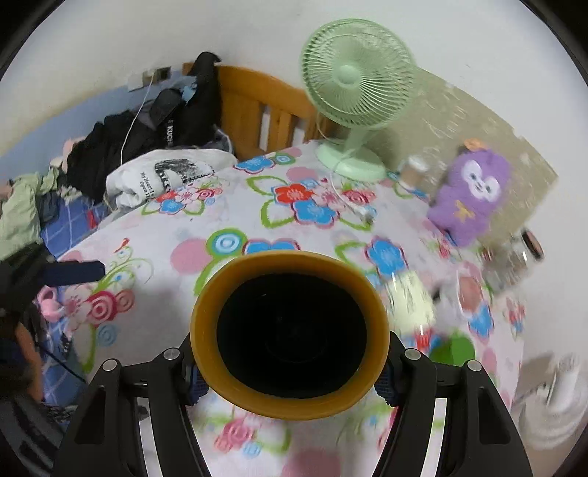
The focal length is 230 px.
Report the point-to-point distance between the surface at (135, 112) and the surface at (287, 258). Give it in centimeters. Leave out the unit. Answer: 121.7
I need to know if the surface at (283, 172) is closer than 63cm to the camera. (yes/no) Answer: Yes.
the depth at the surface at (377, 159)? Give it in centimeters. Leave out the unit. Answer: 49.7
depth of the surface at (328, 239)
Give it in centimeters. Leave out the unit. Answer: 33.2
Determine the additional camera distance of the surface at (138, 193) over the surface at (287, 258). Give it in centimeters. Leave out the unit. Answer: 34.6
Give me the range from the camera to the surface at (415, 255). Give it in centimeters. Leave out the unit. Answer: 34.5
